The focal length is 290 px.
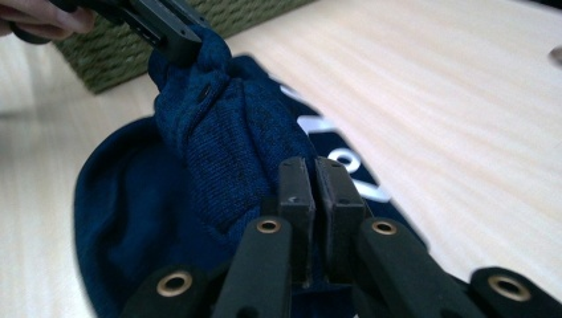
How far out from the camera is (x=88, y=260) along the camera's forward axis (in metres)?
0.17

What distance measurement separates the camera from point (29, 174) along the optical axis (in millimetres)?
252

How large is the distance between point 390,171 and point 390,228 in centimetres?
16.2

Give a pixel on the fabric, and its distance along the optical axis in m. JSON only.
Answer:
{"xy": [219, 153], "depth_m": 0.113}

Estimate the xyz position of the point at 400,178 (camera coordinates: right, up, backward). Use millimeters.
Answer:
(90, -15, -215)

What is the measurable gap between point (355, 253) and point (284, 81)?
250 mm

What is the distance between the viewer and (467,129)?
0.24 metres

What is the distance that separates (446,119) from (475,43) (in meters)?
0.13

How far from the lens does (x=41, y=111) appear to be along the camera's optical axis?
12.07 inches

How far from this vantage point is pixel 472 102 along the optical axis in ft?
0.84

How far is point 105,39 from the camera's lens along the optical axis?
28.6 centimetres

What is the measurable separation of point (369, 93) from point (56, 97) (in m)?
0.34

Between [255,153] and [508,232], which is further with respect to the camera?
[508,232]

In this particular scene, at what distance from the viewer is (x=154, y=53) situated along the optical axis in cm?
19.1

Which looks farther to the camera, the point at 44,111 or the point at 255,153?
the point at 44,111

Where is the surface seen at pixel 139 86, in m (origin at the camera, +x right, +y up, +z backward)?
(-0.155, 0.080, -0.317)

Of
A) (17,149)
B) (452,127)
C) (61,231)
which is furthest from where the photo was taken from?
(17,149)

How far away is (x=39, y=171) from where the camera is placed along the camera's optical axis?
0.25 meters
